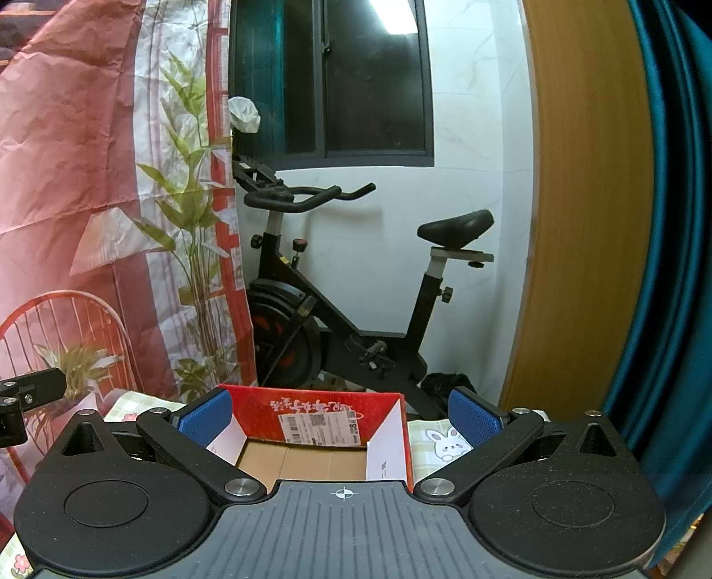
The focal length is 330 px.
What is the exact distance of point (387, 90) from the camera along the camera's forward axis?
1.203 m

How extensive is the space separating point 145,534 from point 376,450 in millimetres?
487

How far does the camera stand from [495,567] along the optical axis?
0.113 feet

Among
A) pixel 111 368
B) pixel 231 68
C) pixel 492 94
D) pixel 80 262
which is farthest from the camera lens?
pixel 231 68

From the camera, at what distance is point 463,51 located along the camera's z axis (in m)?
0.926

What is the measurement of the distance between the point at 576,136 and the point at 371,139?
3.231ft

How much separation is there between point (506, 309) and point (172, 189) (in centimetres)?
107.4

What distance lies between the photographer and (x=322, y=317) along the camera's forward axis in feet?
3.987

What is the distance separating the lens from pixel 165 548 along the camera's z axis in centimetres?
3.6

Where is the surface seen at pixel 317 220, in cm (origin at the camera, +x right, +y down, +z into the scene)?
(-9.9, -38.9, 138.2)

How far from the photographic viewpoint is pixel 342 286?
1.444m

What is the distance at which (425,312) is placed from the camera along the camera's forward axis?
1068 millimetres

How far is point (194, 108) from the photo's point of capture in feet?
2.503

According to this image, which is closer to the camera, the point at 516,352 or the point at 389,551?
the point at 389,551

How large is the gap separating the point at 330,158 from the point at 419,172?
0.418 m

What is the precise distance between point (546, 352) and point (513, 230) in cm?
45.6

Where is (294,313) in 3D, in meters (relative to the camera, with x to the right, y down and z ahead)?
(-0.166, 0.008, 1.210)

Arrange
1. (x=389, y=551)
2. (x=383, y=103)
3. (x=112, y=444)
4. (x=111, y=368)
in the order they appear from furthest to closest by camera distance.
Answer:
(x=383, y=103)
(x=111, y=368)
(x=112, y=444)
(x=389, y=551)

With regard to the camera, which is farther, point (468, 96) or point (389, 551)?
point (468, 96)

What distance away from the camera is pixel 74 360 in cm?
54.2

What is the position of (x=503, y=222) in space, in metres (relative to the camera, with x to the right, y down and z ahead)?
(0.604, -0.328, 1.097)

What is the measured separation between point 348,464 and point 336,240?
1031mm

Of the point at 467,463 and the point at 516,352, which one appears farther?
the point at 516,352
